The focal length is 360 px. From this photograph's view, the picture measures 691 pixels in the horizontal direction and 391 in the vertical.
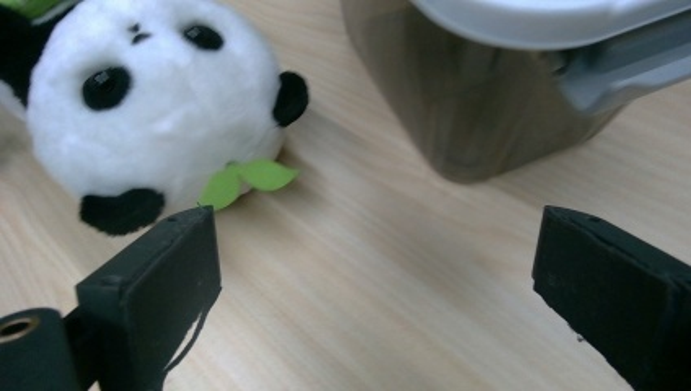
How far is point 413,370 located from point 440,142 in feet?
0.398

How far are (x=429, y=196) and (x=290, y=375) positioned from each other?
0.130 m

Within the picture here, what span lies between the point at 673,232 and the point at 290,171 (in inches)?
8.59

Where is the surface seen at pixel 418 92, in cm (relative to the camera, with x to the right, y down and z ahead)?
(4.1, -5.8, 19.9)

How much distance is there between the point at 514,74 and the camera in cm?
14.1

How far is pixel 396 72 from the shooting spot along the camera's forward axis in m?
0.221

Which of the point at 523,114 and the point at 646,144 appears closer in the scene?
the point at 523,114

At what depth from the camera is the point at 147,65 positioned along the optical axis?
15.8cm

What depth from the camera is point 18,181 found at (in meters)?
0.263

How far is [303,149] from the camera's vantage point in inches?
9.95

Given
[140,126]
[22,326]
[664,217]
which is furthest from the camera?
[664,217]

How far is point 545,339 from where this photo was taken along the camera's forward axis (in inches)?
6.96

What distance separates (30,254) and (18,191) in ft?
0.199

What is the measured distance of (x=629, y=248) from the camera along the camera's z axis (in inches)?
2.65

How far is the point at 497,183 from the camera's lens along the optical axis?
224 millimetres

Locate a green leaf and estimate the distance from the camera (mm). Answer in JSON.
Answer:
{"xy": [248, 181], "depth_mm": 195}

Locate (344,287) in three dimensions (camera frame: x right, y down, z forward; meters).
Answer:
(0.000, 0.052, 0.200)

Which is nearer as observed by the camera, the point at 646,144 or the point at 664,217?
the point at 664,217
